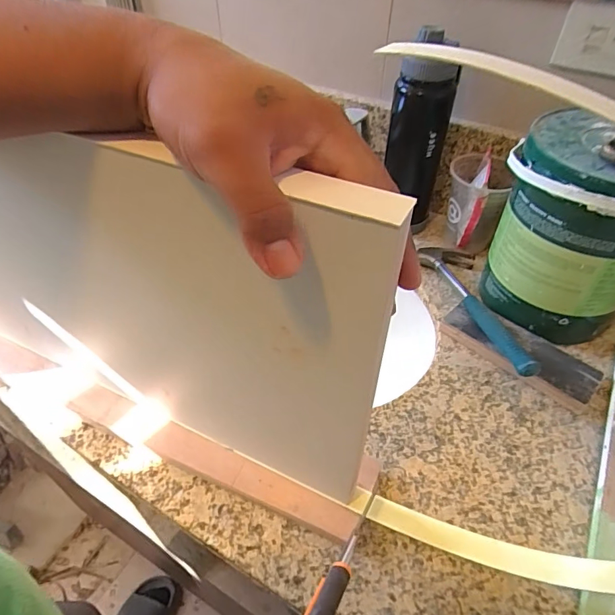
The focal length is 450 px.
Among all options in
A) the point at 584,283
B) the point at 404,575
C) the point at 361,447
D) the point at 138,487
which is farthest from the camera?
the point at 584,283

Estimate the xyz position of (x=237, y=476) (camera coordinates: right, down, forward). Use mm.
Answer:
(-66, 158, 416)

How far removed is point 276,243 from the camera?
0.185 meters

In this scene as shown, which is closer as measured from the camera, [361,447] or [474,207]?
[361,447]

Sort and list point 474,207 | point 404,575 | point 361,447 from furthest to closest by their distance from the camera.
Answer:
1. point 474,207
2. point 404,575
3. point 361,447

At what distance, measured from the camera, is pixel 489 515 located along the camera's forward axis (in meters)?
0.411

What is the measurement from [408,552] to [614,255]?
0.350 meters

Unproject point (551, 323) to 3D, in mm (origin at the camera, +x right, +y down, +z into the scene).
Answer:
(289, 18, 528)

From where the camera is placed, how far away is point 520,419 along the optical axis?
0.479 meters

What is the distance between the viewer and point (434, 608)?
0.360 m

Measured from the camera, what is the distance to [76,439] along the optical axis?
45.9cm

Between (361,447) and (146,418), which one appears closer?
(361,447)

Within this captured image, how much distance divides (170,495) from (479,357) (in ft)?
1.226

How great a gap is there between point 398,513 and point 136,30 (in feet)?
1.275

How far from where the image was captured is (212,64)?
0.595 feet

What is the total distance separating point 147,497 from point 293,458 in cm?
14.6

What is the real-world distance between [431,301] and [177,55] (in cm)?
48.3

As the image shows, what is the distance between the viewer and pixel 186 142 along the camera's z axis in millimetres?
177

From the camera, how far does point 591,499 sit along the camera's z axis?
42.0 centimetres

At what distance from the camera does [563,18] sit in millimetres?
515

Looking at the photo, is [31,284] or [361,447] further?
[31,284]

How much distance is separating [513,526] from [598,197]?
30.4 centimetres

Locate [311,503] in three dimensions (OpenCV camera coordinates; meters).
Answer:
(0.004, 0.175, 0.396)
